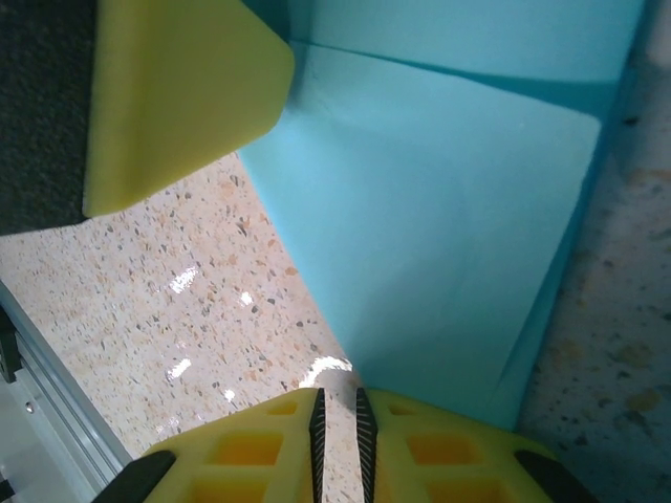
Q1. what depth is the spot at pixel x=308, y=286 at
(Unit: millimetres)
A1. Around 94 millimetres.

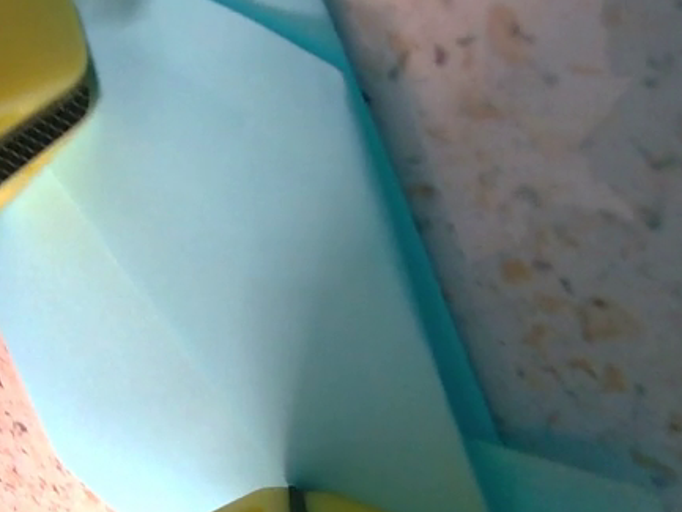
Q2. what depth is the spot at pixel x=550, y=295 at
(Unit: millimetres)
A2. Around 65 millimetres.

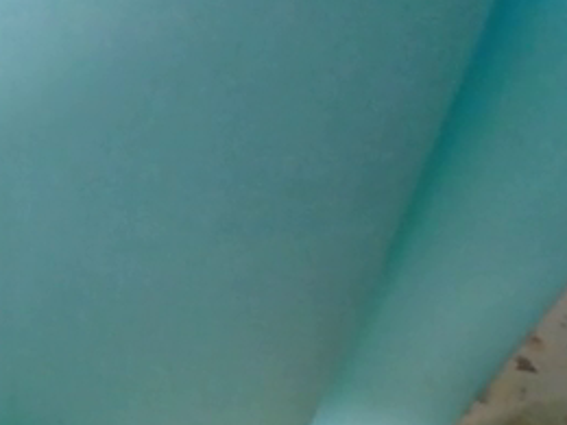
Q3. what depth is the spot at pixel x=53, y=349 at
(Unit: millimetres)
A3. Around 94 millimetres.

